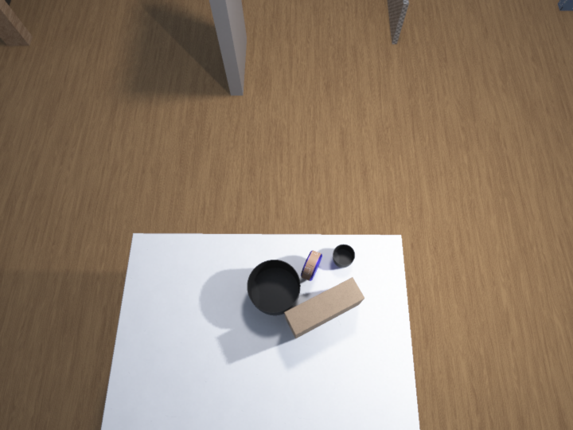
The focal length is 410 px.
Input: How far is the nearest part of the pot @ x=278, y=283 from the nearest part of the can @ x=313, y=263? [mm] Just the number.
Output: 9
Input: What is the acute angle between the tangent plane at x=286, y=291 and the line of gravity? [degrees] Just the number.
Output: 90
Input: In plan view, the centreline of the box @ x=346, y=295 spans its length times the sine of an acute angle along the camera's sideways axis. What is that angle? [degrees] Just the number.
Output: 66
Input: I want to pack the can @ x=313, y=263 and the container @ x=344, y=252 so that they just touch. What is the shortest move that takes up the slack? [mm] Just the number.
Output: 31
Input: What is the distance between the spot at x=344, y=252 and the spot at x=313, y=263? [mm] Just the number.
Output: 138
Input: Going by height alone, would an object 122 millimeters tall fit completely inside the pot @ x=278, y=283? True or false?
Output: False.
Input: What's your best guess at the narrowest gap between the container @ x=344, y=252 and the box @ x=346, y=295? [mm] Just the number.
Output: 48
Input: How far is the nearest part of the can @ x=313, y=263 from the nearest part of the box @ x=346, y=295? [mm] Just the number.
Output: 53
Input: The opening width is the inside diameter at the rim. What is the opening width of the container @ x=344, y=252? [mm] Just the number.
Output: 61
